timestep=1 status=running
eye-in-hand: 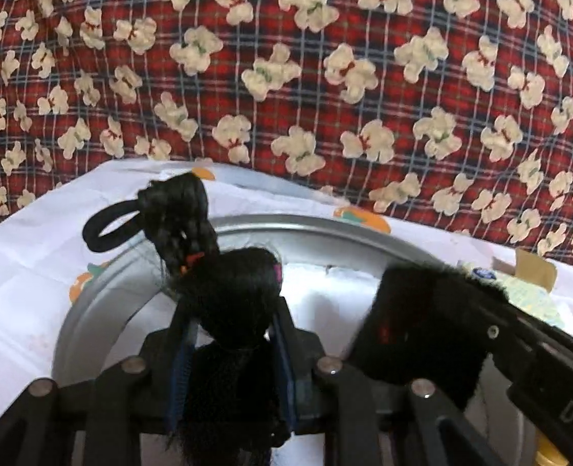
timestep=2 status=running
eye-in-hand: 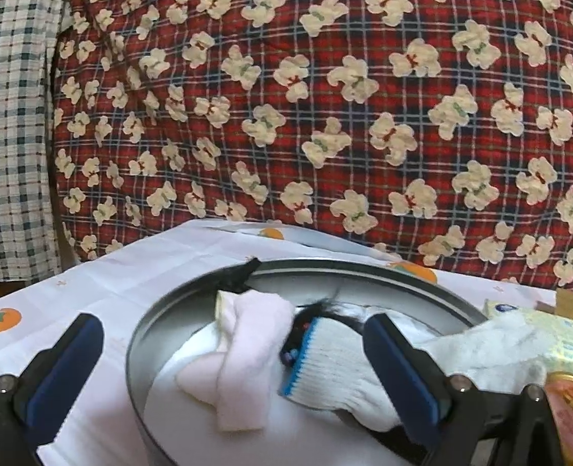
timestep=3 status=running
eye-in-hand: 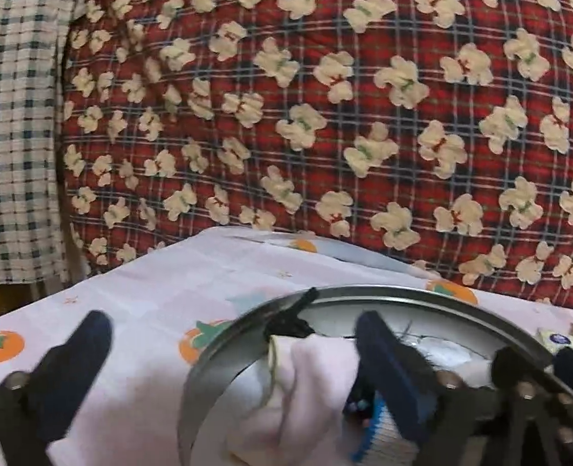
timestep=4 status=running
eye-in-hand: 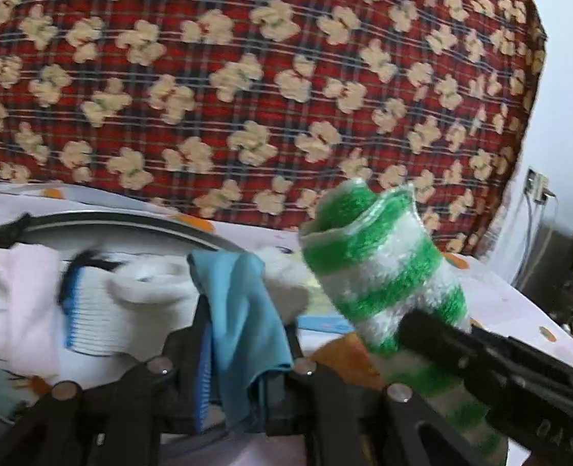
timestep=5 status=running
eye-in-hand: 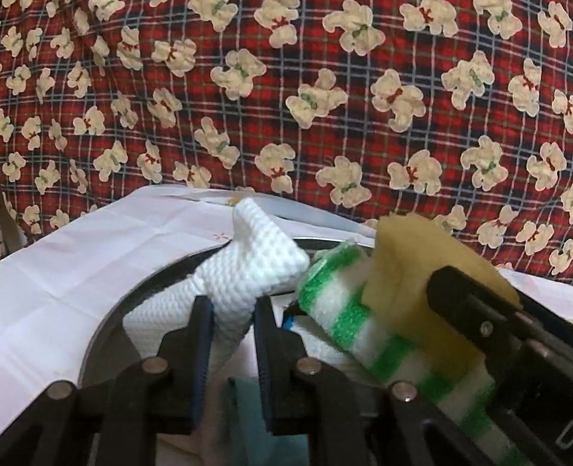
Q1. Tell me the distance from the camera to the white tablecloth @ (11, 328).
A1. about 17 cm

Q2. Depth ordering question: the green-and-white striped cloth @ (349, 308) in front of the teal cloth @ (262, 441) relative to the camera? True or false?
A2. false

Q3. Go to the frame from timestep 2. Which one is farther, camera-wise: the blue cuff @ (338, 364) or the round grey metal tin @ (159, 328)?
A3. the round grey metal tin

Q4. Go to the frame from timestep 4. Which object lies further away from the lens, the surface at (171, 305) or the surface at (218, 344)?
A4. the surface at (171, 305)

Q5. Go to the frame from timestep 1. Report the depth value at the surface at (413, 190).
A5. about 44 cm

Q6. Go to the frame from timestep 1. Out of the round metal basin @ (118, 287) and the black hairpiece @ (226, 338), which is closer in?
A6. the black hairpiece

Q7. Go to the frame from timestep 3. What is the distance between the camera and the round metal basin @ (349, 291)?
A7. about 27 cm

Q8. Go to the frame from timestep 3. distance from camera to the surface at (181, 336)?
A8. about 28 cm

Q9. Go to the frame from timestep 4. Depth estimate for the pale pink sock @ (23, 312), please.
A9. about 15 cm

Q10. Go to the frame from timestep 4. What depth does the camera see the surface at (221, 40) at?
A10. about 40 cm

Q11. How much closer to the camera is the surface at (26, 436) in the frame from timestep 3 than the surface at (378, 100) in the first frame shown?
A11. 34 cm

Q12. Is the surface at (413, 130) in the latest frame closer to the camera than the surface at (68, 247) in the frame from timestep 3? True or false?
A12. true

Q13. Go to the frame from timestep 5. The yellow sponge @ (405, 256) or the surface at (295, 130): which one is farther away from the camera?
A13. the surface at (295, 130)

